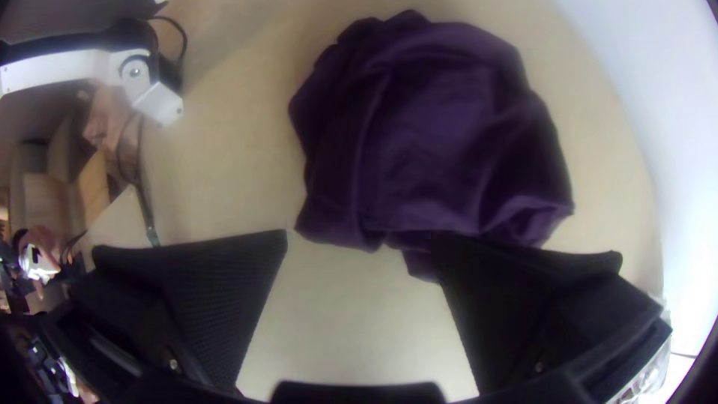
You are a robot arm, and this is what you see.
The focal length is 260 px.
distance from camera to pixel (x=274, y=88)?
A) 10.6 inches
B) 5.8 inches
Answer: A
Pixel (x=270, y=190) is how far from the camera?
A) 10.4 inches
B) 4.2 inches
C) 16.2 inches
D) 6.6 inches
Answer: A
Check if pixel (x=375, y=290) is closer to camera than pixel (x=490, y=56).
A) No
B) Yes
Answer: A
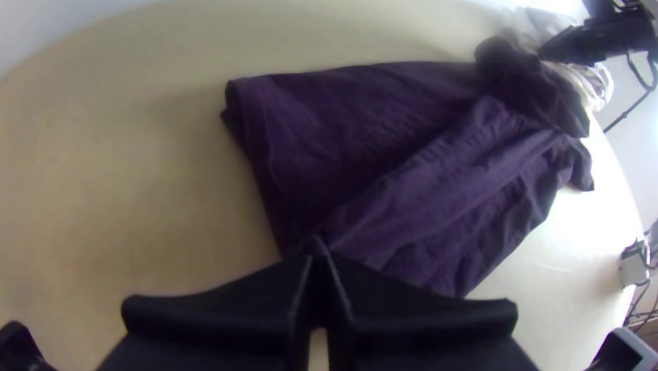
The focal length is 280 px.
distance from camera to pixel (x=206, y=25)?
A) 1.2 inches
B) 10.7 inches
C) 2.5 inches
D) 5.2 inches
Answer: B
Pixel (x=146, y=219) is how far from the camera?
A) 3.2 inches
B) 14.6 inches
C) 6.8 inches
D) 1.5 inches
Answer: C
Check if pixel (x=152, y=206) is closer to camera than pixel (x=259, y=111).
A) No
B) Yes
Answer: B
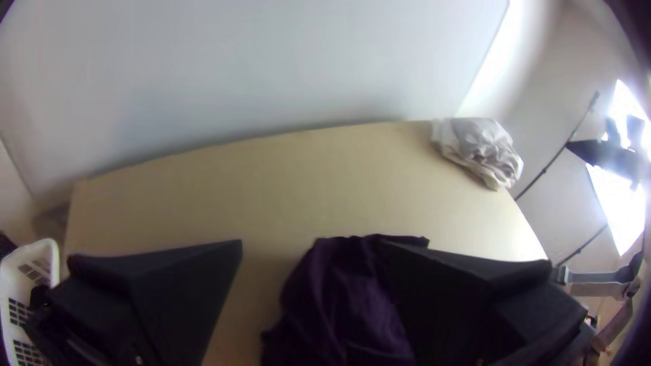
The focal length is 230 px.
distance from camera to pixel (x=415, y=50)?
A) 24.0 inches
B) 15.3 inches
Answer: A
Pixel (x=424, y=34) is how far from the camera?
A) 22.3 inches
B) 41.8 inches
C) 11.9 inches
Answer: A
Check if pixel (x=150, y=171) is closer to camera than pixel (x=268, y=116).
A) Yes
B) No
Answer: A
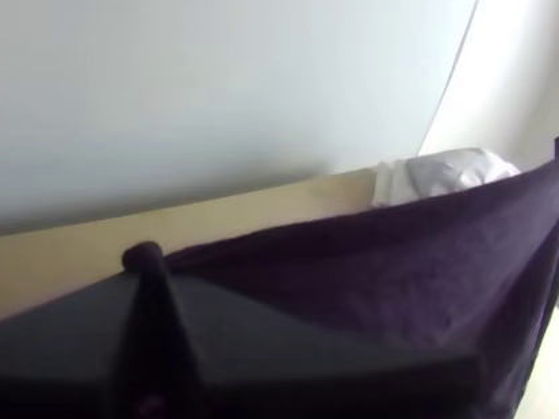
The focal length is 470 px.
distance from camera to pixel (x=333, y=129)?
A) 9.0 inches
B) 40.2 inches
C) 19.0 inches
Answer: B
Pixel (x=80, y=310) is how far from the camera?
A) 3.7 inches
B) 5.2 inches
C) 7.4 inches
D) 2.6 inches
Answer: D
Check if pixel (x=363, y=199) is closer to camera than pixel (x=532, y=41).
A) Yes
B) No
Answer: A
